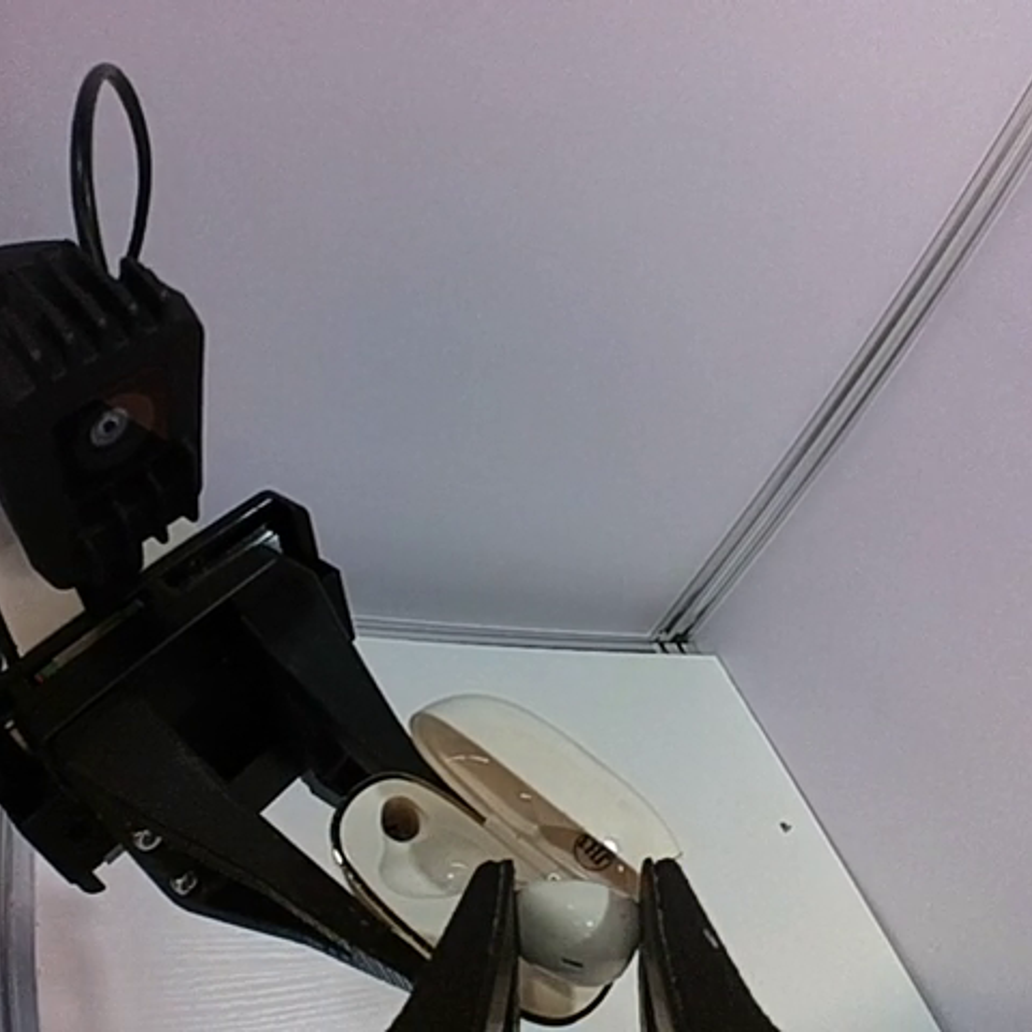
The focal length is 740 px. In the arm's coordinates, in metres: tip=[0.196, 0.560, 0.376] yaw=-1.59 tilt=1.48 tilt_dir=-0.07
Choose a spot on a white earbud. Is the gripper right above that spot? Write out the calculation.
White earbud: at (579, 929)
Spot straight below the gripper: (575, 892)
Offset right in the image ≈ -0.004 m
Offset up in the image ≈ -0.011 m
Image right, in the arm's axes = (cos(yaw), sin(yaw)) = (cos(-1.59), sin(-1.59)) = (-0.019, -1.000)
Image up, in the arm's axes = (-sin(yaw), cos(yaw)) = (1.000, -0.019)
Move = offset right × image right + offset up × image up = -0.004 × (-0.019, -1.000) + (-0.011) × (1.000, -0.019) = (-0.011, 0.004) m
Goal = tip + move = (0.196, 0.560) + (-0.011, 0.004) = (0.185, 0.564) m
Length of the move = √((-0.011)² + 0.004²) = 0.012 m
Lined up (within 0.02 m)? 0.012 < 0.02, so yes
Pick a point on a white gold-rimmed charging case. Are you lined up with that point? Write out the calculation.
White gold-rimmed charging case: at (542, 805)
Spot straight below the gripper: (575, 892)
Offset right in the image ≈ -0.003 m
Offset up in the image ≈ 0.017 m
Image right, in the arm's axes = (cos(yaw), sin(yaw)) = (cos(-1.59), sin(-1.59)) = (-0.019, -1.000)
Image up, in the arm's axes = (-sin(yaw), cos(yaw)) = (1.000, -0.019)
Move = offset right × image right + offset up × image up = -0.003 × (-0.019, -1.000) + 0.017 × (1.000, -0.019) = (0.017, 0.003) m
Goal = tip + move = (0.196, 0.560) + (0.017, 0.003) = (0.213, 0.563) m
Length of the move = √(0.017² + 0.003²) = 0.017 m
Lined up (within 0.02 m)? 0.017 < 0.02, so yes
